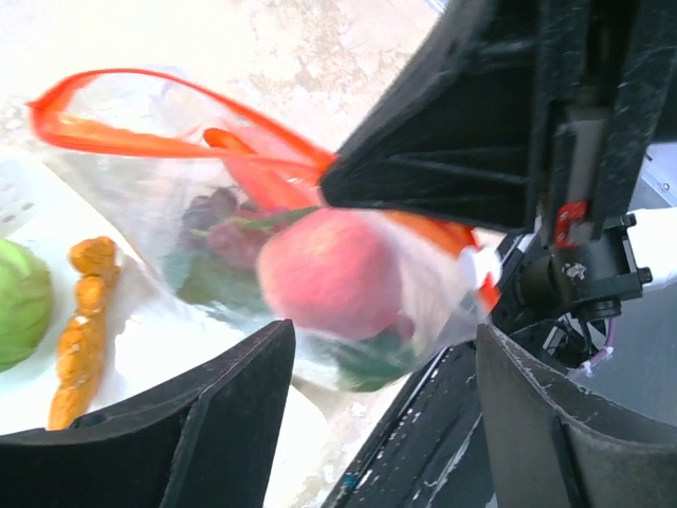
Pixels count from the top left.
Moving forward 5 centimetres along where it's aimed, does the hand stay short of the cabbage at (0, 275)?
Yes.
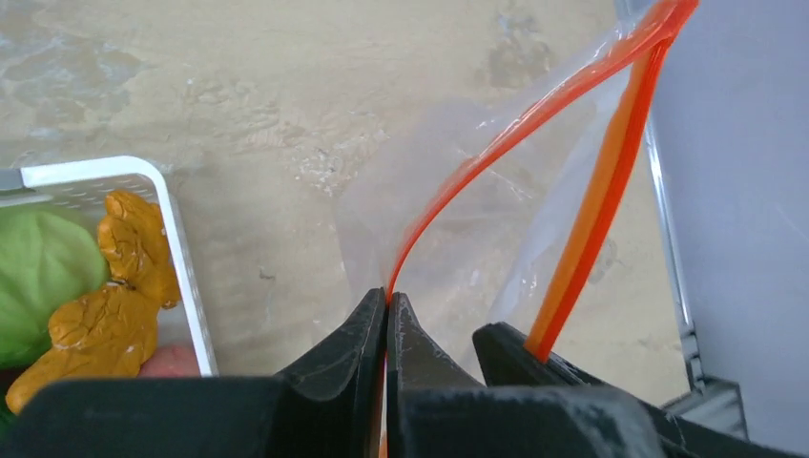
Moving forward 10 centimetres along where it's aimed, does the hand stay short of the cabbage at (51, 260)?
No.
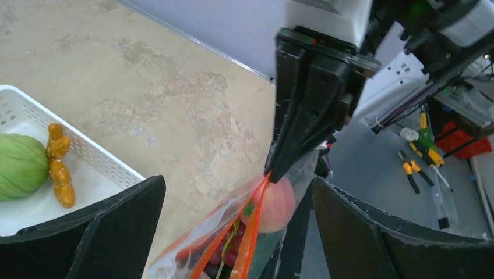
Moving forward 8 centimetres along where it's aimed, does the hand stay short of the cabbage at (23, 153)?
Yes.
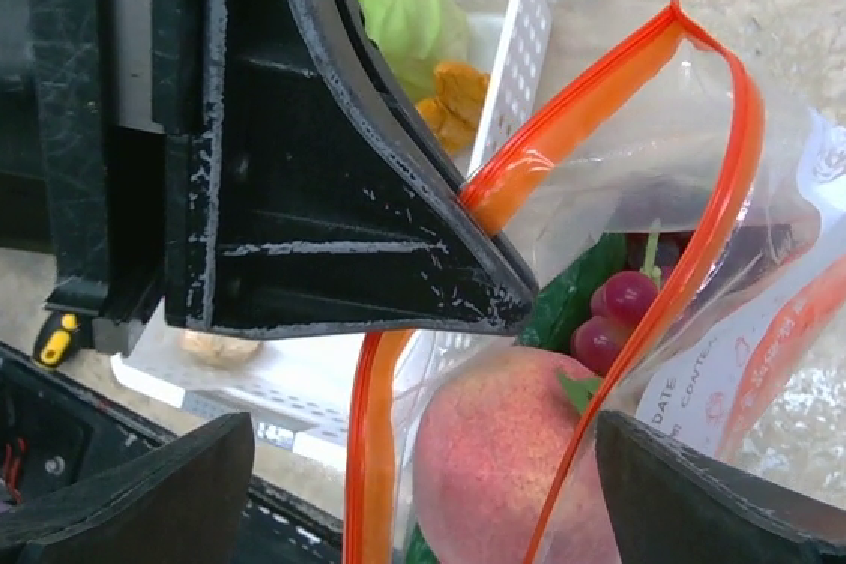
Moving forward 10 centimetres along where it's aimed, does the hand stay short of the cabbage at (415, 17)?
Yes.
